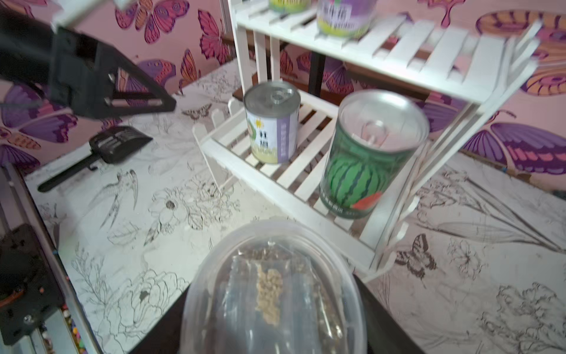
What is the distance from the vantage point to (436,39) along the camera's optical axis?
0.202m

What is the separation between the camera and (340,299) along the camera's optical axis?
0.267 feet

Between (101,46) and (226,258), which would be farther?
(101,46)

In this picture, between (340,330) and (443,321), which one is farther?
(443,321)

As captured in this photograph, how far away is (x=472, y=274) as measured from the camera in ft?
1.085

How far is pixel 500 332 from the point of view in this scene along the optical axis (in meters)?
0.289

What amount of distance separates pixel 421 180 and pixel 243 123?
0.275 metres

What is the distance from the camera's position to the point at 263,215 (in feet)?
1.307

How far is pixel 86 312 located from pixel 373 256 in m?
0.435

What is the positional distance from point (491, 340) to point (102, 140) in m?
0.806

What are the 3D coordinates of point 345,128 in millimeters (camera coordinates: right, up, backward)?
(57, 36, -170)

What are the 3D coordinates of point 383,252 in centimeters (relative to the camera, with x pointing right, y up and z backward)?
(11.4, -7.9, -21.5)

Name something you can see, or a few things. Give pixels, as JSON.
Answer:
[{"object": "small clear lidded plastic cup", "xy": [276, 288]}]

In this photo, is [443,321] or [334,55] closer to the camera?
[334,55]

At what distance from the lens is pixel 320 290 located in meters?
0.084

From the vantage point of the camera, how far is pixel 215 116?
31.6cm

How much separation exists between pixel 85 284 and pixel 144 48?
0.581 meters

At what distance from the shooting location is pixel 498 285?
1.053 ft
